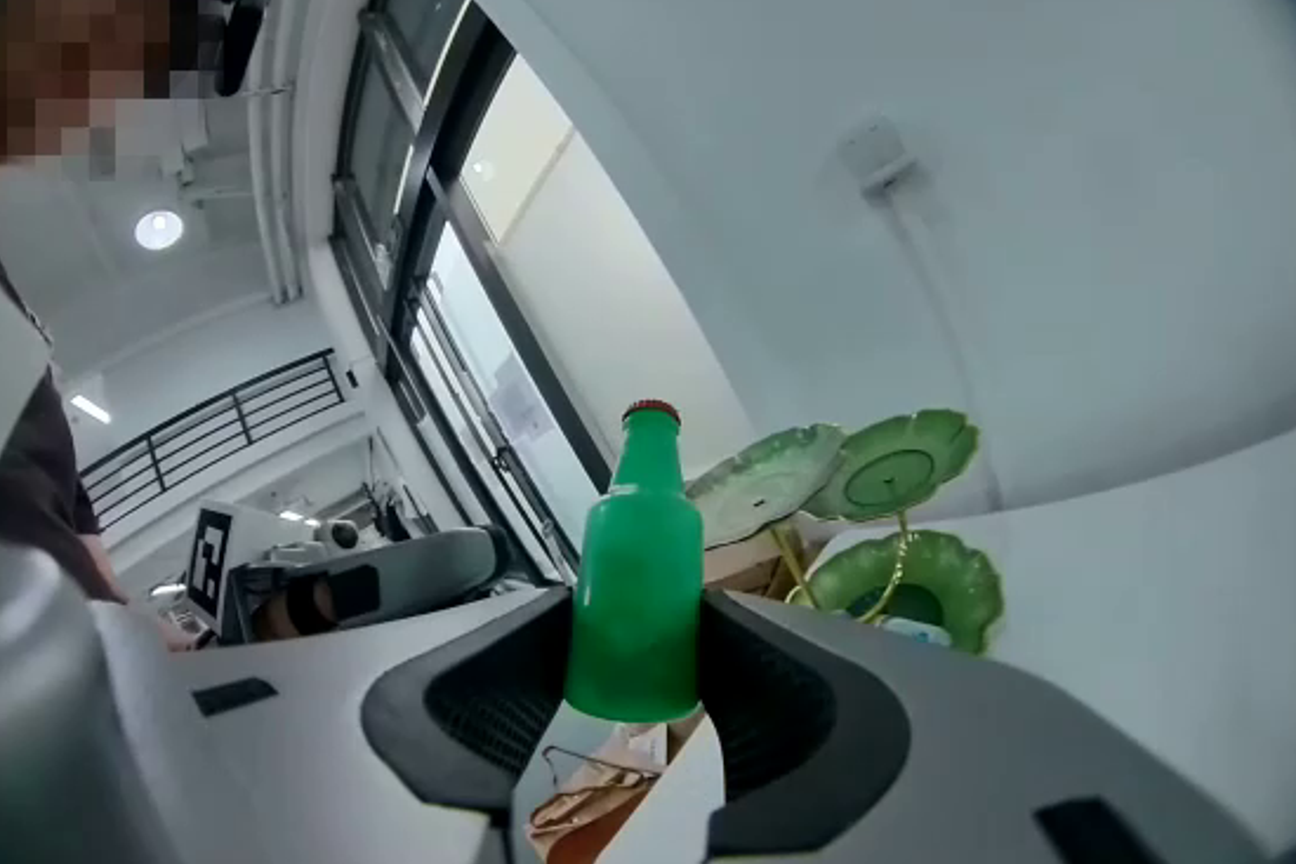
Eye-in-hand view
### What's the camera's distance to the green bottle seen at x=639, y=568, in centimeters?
8.9 cm

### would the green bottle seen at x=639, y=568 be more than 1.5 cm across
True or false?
True

